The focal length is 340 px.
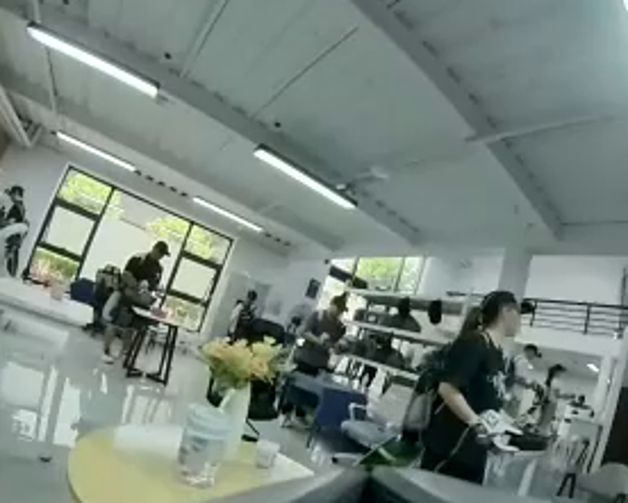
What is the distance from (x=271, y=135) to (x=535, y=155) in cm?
243.2

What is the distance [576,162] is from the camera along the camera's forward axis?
2.158 metres

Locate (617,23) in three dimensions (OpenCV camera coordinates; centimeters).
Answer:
(141.5, -118.9, 116.7)

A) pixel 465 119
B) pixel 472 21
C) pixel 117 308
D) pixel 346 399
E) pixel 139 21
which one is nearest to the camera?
pixel 472 21

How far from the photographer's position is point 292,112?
120.22 inches

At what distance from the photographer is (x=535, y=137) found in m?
2.149

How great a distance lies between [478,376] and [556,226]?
2377mm

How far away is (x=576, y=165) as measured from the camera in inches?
85.73

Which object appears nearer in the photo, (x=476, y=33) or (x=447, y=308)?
(x=476, y=33)

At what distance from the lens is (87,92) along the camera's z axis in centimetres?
364.9

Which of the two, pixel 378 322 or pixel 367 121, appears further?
pixel 378 322

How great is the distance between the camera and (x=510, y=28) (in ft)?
5.014

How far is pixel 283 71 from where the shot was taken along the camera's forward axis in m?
2.589

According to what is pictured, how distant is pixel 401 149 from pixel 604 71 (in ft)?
5.756

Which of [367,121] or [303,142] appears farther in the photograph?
[303,142]

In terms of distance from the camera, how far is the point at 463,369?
4.391 feet

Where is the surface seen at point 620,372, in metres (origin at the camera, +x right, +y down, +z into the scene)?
(3.897, 1.451, 3.190)

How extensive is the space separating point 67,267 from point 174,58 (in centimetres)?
360.0

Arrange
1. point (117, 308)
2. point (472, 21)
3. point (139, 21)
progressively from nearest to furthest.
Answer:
1. point (472, 21)
2. point (139, 21)
3. point (117, 308)

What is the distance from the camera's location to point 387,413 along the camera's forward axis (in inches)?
115.14

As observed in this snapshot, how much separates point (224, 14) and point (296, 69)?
0.650 metres

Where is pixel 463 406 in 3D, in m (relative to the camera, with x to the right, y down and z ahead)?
(0.622, 0.648, 1.261)

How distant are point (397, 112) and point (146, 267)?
3340 mm
